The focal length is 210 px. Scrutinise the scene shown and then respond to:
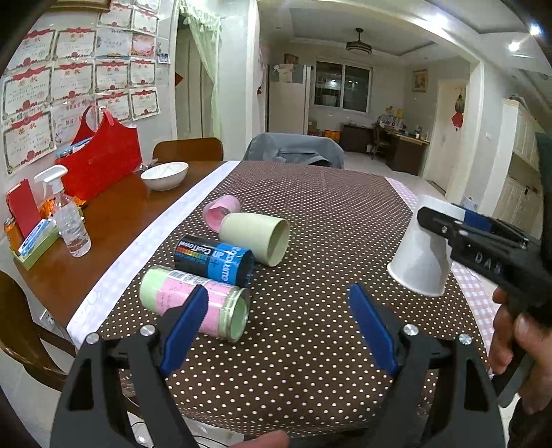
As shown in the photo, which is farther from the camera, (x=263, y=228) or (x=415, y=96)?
(x=415, y=96)

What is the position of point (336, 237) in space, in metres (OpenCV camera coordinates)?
(0.121, 0.013, 0.428)

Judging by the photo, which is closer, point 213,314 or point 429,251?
point 429,251

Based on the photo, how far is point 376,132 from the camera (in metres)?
3.807

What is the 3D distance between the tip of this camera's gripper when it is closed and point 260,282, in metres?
0.198

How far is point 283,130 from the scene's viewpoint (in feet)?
11.798

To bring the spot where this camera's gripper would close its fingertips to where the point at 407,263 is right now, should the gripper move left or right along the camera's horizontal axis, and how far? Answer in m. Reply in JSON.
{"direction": "right", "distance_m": 0.122}

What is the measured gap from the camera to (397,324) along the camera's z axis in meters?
0.075

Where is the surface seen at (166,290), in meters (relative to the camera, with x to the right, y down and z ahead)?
(-0.130, 0.070, 0.218)

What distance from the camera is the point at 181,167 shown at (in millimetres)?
664

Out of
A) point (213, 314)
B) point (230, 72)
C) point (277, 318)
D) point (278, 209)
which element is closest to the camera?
point (213, 314)

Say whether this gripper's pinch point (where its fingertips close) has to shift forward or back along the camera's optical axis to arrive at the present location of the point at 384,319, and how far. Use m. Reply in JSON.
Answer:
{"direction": "back", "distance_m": 0.052}

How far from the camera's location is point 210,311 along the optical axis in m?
0.206

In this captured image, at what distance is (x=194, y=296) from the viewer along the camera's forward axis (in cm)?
9.8

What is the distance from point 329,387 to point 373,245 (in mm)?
298

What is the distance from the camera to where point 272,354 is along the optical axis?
0.722 ft

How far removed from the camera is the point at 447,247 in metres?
0.146

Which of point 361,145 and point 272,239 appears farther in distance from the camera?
point 361,145

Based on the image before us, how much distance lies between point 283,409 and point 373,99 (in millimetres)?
5446

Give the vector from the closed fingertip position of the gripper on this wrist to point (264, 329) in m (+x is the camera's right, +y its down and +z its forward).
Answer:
(-0.016, 0.091, 0.119)

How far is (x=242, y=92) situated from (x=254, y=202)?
6.832 feet

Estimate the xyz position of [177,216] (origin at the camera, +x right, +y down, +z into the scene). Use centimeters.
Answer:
(-24.0, -3.6, 47.0)

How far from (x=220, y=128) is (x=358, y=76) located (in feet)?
12.491

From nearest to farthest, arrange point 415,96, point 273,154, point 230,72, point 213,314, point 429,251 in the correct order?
point 429,251
point 213,314
point 273,154
point 230,72
point 415,96

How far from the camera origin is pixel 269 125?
3586mm

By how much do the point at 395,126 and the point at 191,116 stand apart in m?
4.271

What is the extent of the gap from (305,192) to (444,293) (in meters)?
0.448
